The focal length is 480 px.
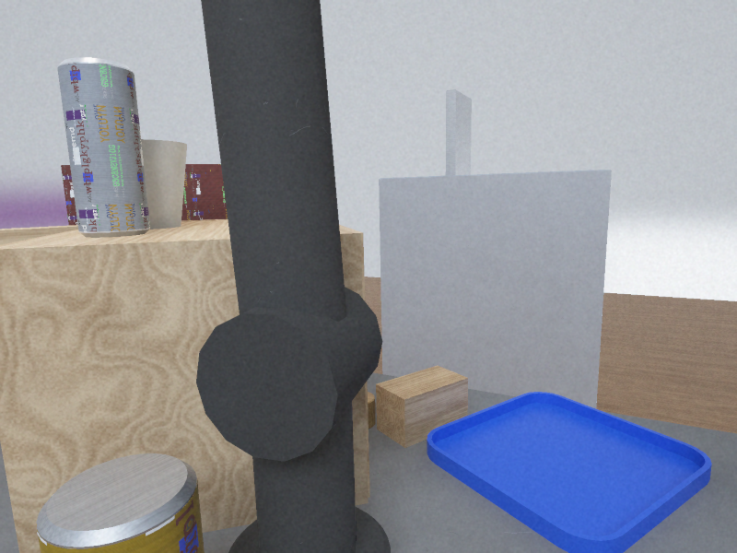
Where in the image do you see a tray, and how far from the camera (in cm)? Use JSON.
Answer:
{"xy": [570, 469], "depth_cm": 43.0}

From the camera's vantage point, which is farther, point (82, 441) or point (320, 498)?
point (82, 441)

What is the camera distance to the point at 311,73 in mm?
236

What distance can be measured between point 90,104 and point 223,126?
0.618 feet

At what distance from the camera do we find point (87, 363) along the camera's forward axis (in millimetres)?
326

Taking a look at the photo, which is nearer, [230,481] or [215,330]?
[215,330]

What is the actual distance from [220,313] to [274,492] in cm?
13.3

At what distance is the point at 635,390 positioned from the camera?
224.8cm

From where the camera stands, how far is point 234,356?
240 millimetres

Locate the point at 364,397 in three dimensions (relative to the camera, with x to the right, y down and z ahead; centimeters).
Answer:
(-0.3, 9.6, 37.9)

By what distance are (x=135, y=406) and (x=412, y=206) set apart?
1.698m

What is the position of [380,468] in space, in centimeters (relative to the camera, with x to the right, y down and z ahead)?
(1.1, 17.9, 44.4)

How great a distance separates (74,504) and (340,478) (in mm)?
130

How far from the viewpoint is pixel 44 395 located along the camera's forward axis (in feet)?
1.059

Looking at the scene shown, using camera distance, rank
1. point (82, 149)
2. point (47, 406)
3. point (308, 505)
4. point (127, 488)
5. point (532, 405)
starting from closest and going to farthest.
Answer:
point (127, 488)
point (308, 505)
point (47, 406)
point (82, 149)
point (532, 405)

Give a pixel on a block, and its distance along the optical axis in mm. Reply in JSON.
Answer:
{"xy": [420, 404], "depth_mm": 482}

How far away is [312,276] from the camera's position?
0.803 ft

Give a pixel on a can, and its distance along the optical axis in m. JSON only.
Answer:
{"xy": [104, 147], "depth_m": 0.364}

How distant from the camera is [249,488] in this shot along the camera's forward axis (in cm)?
36.9

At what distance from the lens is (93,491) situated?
218mm
